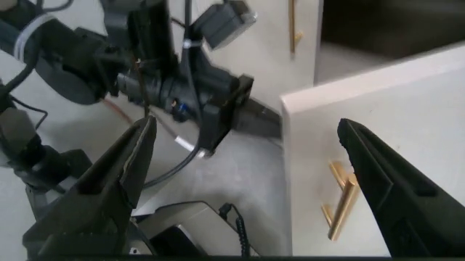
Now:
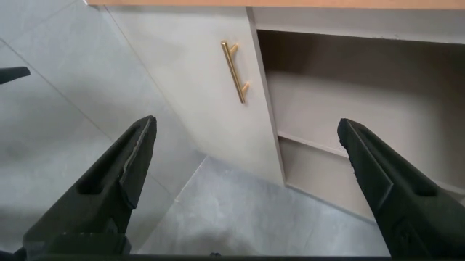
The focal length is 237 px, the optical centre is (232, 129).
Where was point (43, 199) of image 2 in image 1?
[85, 117]
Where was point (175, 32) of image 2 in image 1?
out of view
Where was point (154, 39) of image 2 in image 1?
out of view
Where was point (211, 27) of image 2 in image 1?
out of view
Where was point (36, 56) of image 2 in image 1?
out of view
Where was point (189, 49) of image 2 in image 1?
out of view
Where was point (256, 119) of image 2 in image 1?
[299, 76]
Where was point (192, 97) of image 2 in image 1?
[238, 49]
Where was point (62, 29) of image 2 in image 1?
out of view
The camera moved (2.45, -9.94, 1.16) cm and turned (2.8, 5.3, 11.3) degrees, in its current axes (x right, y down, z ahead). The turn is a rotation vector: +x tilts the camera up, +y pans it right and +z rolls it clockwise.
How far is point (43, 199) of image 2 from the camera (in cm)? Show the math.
In image 1: (85, 117)
Lens distortion: small
With the camera's turn undone = (85, 117) rotated by (-2.8, -5.3, -11.3) degrees = (54, 161)
Shift in y = 161 - 199 = -38 px
Pixels from centre = 161 - 129 = 32 px
Depth = (focal length * move down - pixels from centre * move ahead) / shift = (237 * (-9.94) - 32 * 1.16) / (-38) = (-2355.78 - 37.12) / (-38) = -2392.9 / (-38) = 63.0 cm
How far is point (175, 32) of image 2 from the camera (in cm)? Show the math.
In image 1: out of view, so can't triangulate
Estimated depth ~ 46.8 cm
